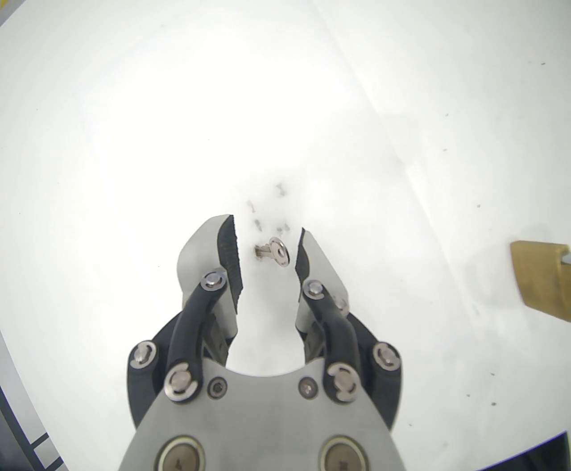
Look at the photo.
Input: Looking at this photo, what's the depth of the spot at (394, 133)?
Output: The range from the camera to the spot at (394, 133) is 0.139 metres.
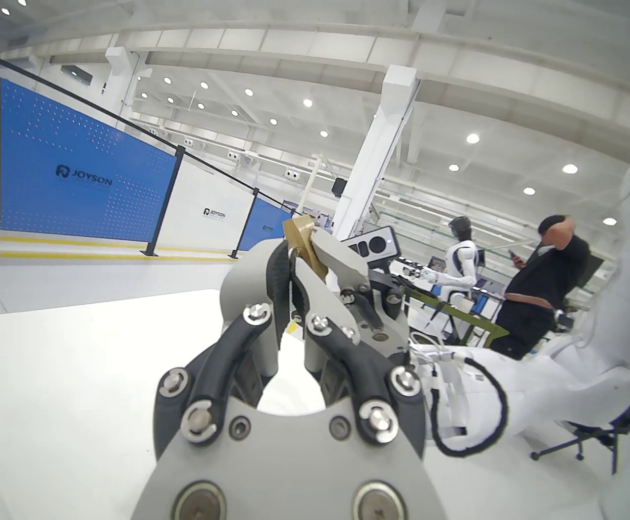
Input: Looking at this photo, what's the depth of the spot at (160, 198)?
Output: The range from the camera to the spot at (160, 198) is 2.318 metres.
